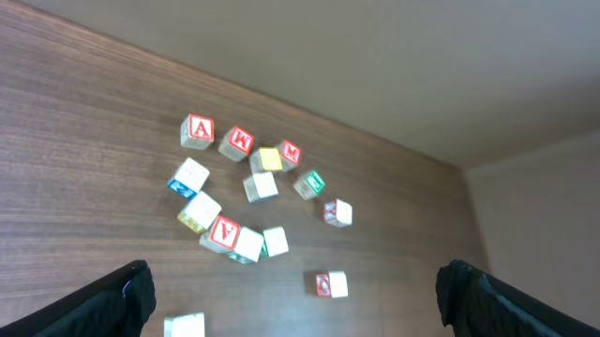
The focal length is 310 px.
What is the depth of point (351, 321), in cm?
43.9
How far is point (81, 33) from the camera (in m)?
0.337
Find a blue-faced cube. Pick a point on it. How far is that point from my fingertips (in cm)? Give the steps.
Where the fingertips would meet: at (297, 276), depth ≈ 9.5 cm
Blue-faced cube: at (188, 179), depth ≈ 32.8 cm
Forward = object depth - fingertip depth = 32.8 - 9.5 = 23.3 cm
Right of the fingertips ≈ -12.0 cm
Down from the fingertips ≈ -2.3 cm
Total distance = √(forward² + right² + down²) = √(23.3² + (-12.0)² + (-2.3)²) = 26.3 cm
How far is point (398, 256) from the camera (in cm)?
55.8
